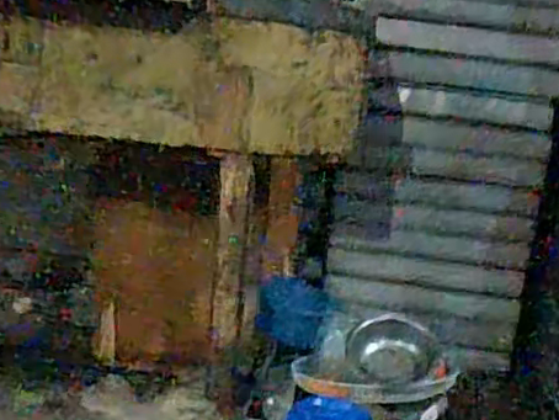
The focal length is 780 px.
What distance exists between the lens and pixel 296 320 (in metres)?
1.700

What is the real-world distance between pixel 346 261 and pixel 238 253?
40.6cm

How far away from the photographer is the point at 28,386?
158.3 centimetres

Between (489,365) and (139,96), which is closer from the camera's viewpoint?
(139,96)

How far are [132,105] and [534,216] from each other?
0.845 metres

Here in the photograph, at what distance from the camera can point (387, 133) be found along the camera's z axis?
1.663m

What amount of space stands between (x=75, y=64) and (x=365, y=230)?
708 mm

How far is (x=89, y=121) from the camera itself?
1373mm

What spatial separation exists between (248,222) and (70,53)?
416 millimetres

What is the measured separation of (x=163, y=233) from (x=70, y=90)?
0.384 metres

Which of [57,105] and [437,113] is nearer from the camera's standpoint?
[57,105]

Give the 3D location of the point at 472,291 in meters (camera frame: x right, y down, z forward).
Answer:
(0.423, 0.178, 1.682)

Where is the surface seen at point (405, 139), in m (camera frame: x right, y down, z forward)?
(0.272, -0.150, 1.665)

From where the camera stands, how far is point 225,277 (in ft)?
4.553

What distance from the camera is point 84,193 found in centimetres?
164.2

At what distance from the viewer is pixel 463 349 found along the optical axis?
1543 millimetres

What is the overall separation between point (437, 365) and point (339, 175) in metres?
0.458

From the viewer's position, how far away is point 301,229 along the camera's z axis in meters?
1.714

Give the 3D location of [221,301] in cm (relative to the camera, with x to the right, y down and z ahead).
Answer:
(-10.4, 16.4, 139.9)

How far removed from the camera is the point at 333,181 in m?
1.703
